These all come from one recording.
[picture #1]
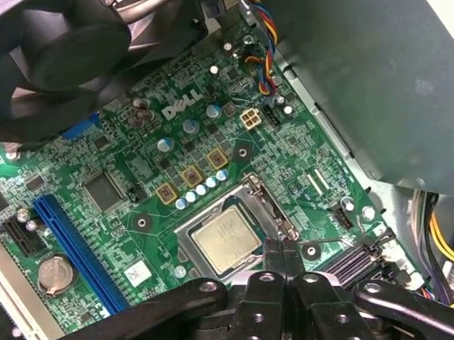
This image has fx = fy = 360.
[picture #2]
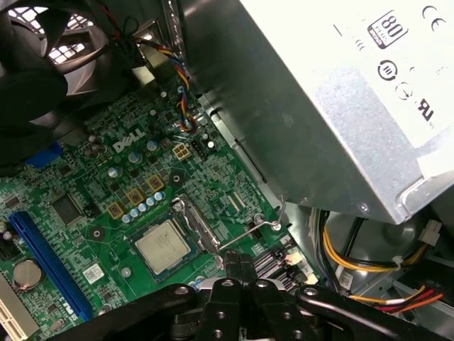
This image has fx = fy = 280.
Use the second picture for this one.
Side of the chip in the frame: left.
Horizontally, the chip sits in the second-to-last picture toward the left.
